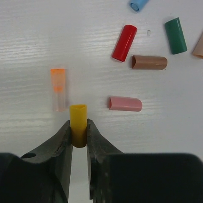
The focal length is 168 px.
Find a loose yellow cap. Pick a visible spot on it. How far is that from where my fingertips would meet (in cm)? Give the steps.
Where the fingertips would meet: pixel (79, 124), depth ≈ 14.9 cm
Loose yellow cap: pixel (77, 113), depth ≈ 12.3 cm
Forward = object depth - fingertip depth = 12.3 - 14.9 = -2.6 cm
Right of the fingertips ≈ 0.0 cm
Down from the fingertips ≈ -1.1 cm
Distance = √(forward² + right² + down²) = √((-2.6)² + 0.0² + (-1.1)²) = 2.8 cm
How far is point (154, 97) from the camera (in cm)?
16.8
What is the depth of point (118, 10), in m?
0.15
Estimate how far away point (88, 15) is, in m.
0.15
